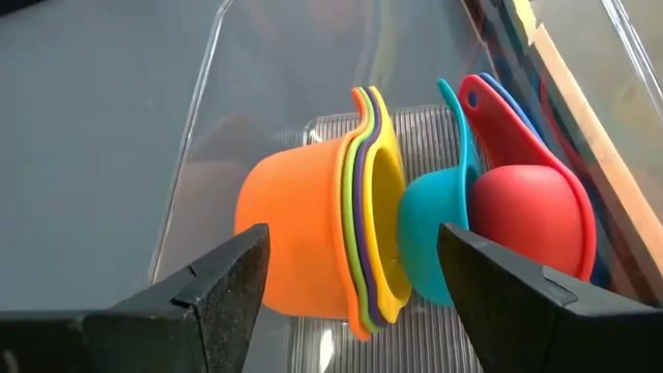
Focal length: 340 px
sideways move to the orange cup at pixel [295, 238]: 2.3cm left
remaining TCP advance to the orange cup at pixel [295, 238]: 1.0cm
